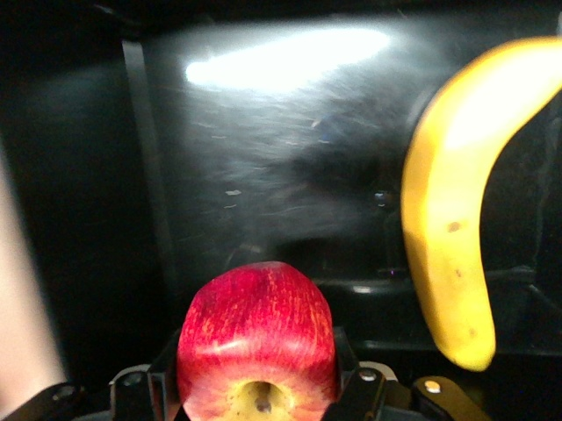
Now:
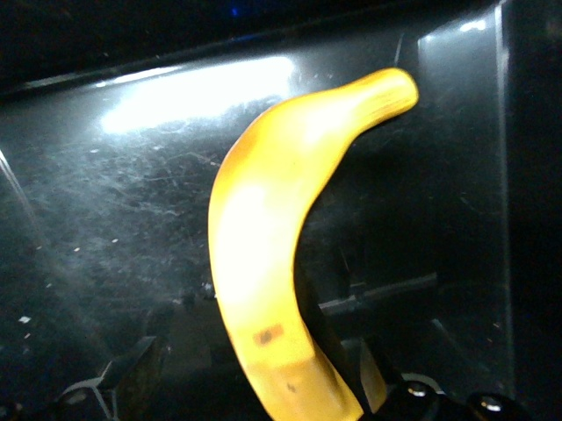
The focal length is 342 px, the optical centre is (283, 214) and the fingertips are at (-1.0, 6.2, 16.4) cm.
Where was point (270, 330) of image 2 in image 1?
[458, 223]
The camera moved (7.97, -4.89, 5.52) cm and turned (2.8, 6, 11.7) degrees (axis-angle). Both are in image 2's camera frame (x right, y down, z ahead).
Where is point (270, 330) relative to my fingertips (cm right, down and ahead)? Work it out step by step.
Match in image 1: (458, 223)
Lens distortion: small
With the camera's turn undone = (458, 223) rotated by (-2.8, -6, -11.7) degrees = (415, 208)
Disparity in x = 415 - 270 = 145 px
Pixels from centre = 415 - 283 = 132 px
Depth = (focal length * move right - pixels from centre * move ahead) / disparity = (342 * 7.97 - 132 * 5.52) / 145 = (2725.74 - 728.64) / 145 = 1997.1 / 145 = 13.8 cm
Right of the camera = (x - centre x) * depth / focal length = (270 - 283) * 13.8 / 342 = -0.5 cm
Down from the camera = (y - centre y) * depth / focal length = (330 - 214) * 13.8 / 342 = 4.7 cm
From the fingertips = (right, down, depth) - fingertips = (-0.5, 4.7, 13.8) - (-1.0, 6.2, 16.4) = (0.5, -1.5, -2.6) cm
Is that point where the fingertips would close? maybe
